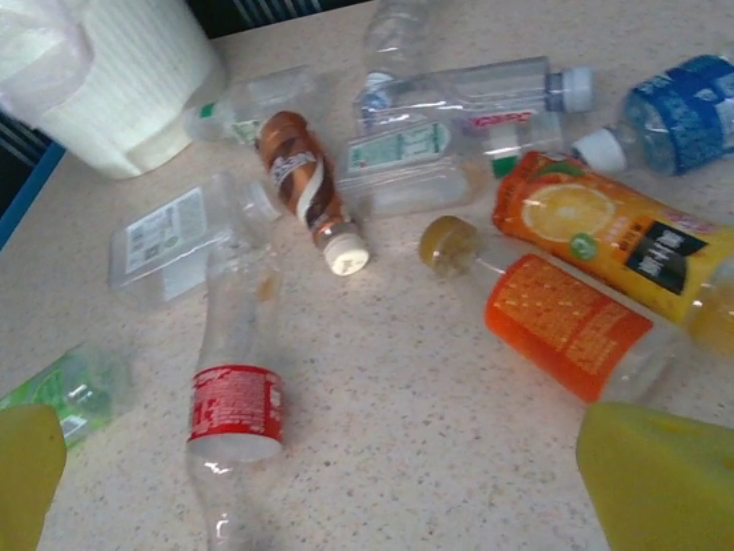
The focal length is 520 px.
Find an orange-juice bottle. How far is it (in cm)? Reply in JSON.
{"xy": [603, 345], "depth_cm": 24.6}
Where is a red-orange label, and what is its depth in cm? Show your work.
Location: (564, 324)
Opposite edges: (504, 276), (618, 361)
Size in the image = √((618 − 504)² + (361 − 276)²) = 142 px
Physical size ≈ 7.0 cm
Distance from the camera = focal length × physical size / size in the image = 520 × 7.0 / 142 = 25.6 cm
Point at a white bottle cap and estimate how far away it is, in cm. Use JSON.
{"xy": [599, 151], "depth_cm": 32.5}
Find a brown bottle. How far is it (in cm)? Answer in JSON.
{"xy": [291, 155], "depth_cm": 43.6}
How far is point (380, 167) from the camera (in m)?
0.384
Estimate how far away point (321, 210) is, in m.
0.413
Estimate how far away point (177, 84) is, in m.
0.582
